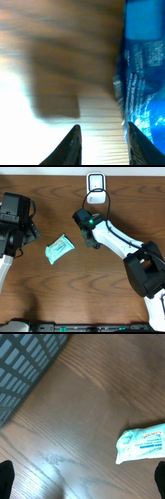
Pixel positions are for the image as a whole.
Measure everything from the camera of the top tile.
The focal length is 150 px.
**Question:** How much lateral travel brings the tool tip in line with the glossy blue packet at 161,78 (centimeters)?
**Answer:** 4.4 centimetres right

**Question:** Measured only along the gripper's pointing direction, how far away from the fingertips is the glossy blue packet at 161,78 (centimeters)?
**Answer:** 2.6 centimetres

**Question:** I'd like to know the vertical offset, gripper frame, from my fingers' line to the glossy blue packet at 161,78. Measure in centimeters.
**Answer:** 2.9 centimetres up

